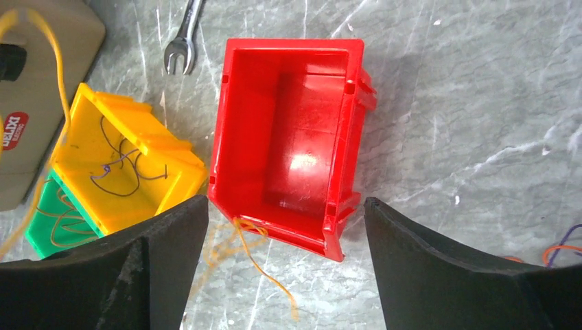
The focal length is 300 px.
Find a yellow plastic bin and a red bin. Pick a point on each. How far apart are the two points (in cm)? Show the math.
Yellow plastic bin: at (130, 171), depth ~ 42.3 cm
Red bin: at (298, 93), depth ~ 31.2 cm
Difference across the image ~ 25.4 cm
Depth difference = 42.3 - 31.2 = 11.1 cm
Straight-line distance = sqrt(difference across the image**2 + depth difference**2) = sqrt(25.4**2 + 11.1**2) = 27.7 cm
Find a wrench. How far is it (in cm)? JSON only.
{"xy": [180, 47], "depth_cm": 37.3}
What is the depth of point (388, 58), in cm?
27.4
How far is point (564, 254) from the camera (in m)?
0.224
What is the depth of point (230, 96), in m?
0.260
